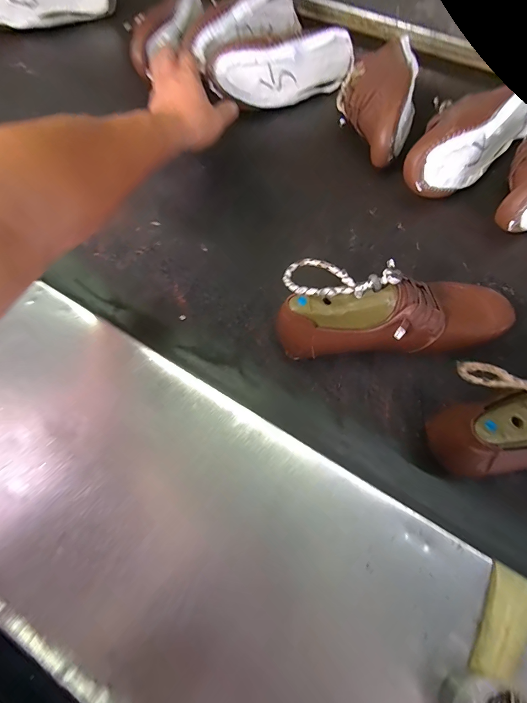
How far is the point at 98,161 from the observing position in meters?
0.288

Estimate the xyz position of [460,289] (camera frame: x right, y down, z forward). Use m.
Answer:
(0.198, -0.063, 0.352)

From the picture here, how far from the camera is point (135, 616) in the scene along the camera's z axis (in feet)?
0.840

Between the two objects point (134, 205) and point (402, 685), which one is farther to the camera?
point (134, 205)

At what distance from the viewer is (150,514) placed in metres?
0.284

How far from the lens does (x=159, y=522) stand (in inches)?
11.07

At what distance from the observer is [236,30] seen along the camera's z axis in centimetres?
51.0

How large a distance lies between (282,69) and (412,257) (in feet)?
1.122

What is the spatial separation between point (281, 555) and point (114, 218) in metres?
0.416

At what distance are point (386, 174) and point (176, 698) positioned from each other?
23.23 inches

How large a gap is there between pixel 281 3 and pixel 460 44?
0.957 ft

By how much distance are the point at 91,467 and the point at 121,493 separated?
0.114 feet

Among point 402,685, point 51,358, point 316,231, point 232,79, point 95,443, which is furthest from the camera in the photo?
point 232,79

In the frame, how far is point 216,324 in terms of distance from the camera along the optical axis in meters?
0.397

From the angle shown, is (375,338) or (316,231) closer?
(375,338)

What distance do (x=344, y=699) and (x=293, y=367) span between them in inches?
10.17

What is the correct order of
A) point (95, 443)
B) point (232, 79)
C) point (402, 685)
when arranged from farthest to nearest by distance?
point (232, 79) → point (95, 443) → point (402, 685)

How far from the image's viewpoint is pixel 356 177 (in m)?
0.486

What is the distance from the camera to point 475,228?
1.497ft

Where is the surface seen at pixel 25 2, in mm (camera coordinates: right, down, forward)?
(-395, -580, 575)

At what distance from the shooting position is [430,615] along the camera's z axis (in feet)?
0.827

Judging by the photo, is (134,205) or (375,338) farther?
(134,205)

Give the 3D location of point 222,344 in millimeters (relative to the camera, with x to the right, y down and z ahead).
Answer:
(-45, -8, 386)
